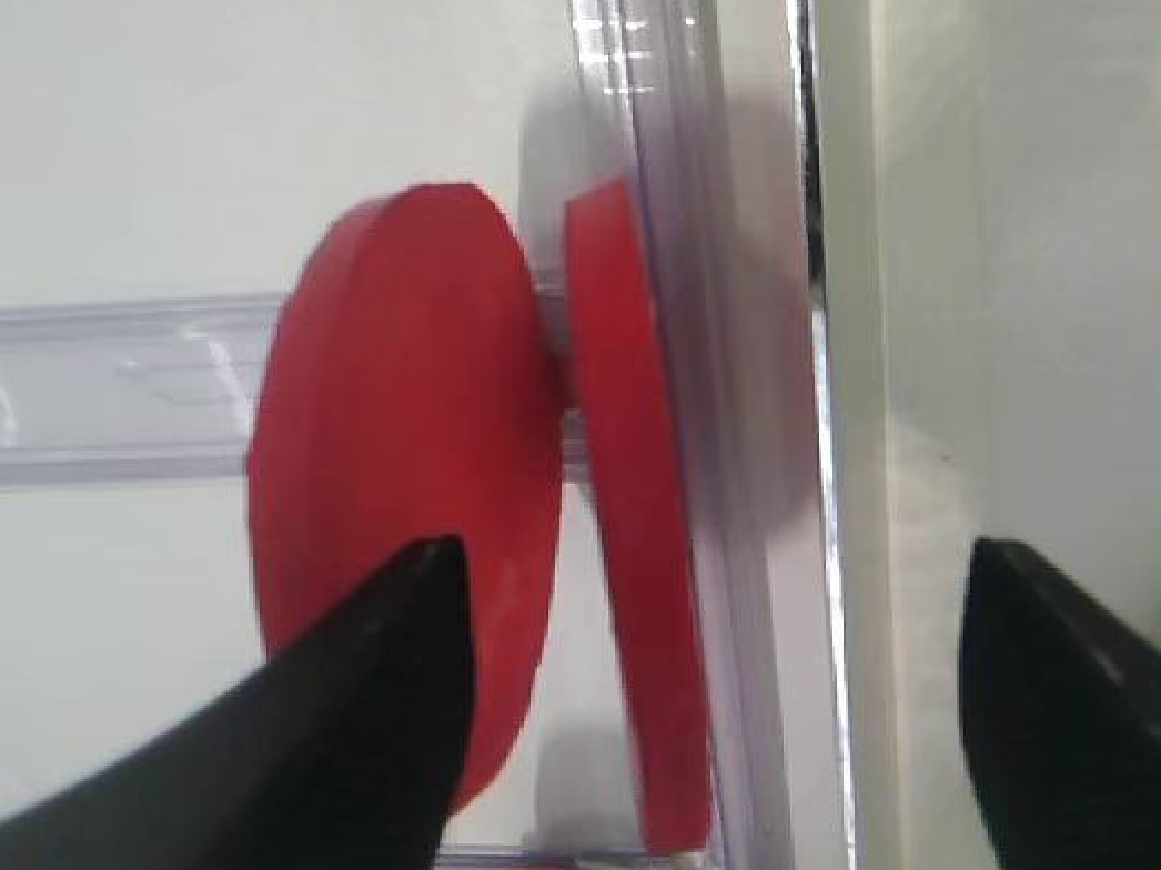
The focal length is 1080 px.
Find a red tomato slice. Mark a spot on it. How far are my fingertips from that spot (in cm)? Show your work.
Where the fingertips would meet: pixel (717, 580), depth ~ 12.1 cm
Red tomato slice: pixel (624, 400), depth ~ 11.0 cm
Ahead = object depth - fingertip depth = 11.0 - 12.1 = -1.1 cm
Right of the fingertips ~ -0.9 cm
Down from the fingertips ~ -2.1 cm
Distance = sqrt(ahead**2 + right**2 + down**2) = sqrt((-1.1)**2 + (-0.9)**2 + (-2.1)**2) = 2.5 cm
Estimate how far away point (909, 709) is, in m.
0.208
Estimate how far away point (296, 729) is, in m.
0.079
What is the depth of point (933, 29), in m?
0.162
